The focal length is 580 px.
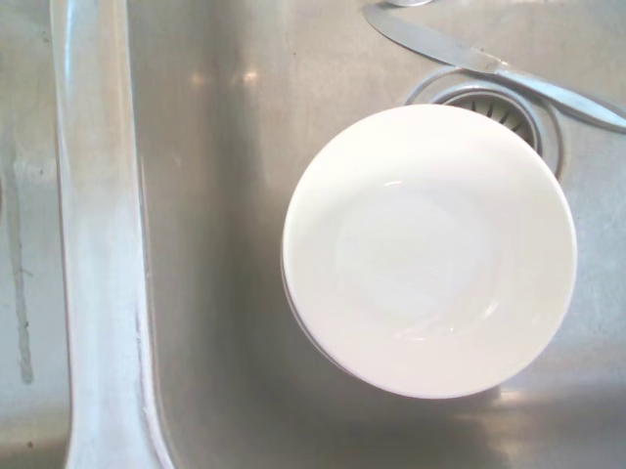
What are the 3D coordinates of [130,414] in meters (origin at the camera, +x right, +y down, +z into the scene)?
(-0.067, 0.062, 0.207)

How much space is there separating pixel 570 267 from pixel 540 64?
0.18 m

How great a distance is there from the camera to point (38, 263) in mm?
403

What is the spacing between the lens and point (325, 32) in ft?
1.36

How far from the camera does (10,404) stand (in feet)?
1.30

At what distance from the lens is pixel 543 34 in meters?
0.41

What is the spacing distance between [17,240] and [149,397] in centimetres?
25.0

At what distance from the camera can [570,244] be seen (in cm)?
30.4

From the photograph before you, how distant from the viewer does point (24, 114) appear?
409 mm

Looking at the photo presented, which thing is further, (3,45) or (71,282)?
(3,45)

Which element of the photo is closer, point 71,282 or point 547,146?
point 71,282

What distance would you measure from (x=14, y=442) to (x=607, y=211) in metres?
0.43

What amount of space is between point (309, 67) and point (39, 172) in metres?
0.20

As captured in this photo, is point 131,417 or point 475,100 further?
point 475,100

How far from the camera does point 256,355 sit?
1.256ft

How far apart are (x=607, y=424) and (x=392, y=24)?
0.30 metres

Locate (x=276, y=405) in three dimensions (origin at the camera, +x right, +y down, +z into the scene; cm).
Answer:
(-2.8, 10.7, 37.2)

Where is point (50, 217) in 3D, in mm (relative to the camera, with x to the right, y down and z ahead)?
(-186, -14, 406)

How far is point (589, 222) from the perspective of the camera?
407 mm

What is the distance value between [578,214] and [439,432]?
176 mm

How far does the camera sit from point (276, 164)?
40.3cm
